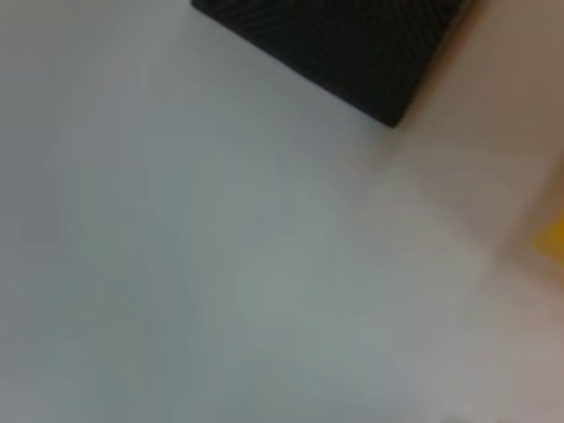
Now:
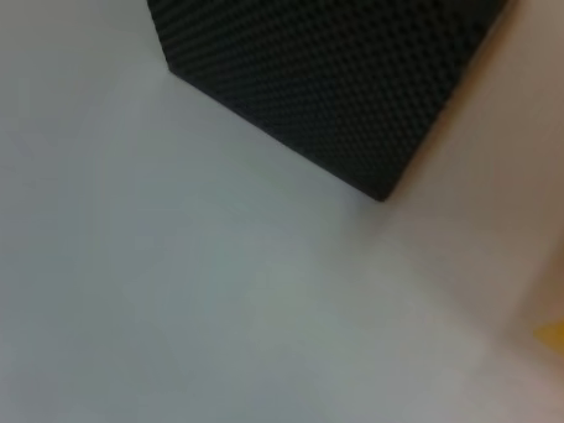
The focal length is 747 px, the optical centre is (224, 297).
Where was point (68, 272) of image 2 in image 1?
[101, 198]
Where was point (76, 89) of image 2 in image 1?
[104, 26]
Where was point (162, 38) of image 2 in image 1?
out of view
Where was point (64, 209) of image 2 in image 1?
[96, 140]
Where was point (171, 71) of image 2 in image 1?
[193, 5]
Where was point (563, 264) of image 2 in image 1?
[561, 182]
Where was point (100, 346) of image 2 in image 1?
[133, 266]
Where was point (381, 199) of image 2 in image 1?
[392, 125]
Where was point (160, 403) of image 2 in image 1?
[188, 317]
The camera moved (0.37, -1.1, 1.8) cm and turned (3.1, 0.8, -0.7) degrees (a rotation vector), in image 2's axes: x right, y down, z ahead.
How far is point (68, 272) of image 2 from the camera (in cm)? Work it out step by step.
Match in image 1: (101, 198)
Lens distortion: small
With the camera's turn undone = (101, 198) rotated by (-3.1, -0.8, 0.7) degrees = (92, 237)
Parallax in y = 237 − 272 = -35 px
Pixels from centre = 237 − 297 = -60 px
Depth = (focal length × move down − pixels from centre × move ahead) ÷ parallax = (747 × (-1.1) − (-60) × 1.8) ÷ (-35) = (-821.7 − (-108)) ÷ (-35) = -713.7 ÷ (-35) = 20.4 cm
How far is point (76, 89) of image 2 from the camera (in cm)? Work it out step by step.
Match in image 1: (104, 26)
Lens distortion: small
With the camera's turn undone = (104, 26) rotated by (-3.1, -0.8, 0.7) degrees = (99, 69)
Parallax in x = 99 − 76 = 23 px
Pixels from centre = 99 − 224 = -125 px
Depth = (focal length × move right − pixels from centre × move ahead) ÷ parallax = (747 × 0.37 − (-125) × 1.8) ÷ 23 = (276.39 − (-225)) ÷ 23 = 501.39 ÷ 23 = 21.8 cm
